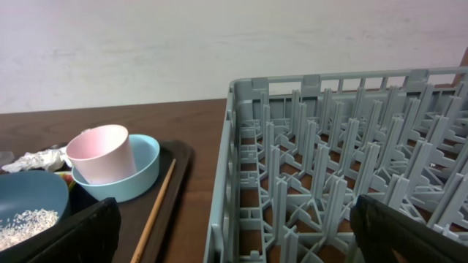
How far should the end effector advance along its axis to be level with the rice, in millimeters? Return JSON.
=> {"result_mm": 151}
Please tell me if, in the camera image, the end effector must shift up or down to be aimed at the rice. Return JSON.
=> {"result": "down"}
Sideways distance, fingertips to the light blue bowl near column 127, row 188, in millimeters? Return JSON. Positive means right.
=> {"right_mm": -138}
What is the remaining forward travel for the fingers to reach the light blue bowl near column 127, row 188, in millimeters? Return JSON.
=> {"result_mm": 178}
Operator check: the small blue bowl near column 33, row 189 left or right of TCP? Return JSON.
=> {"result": "left"}
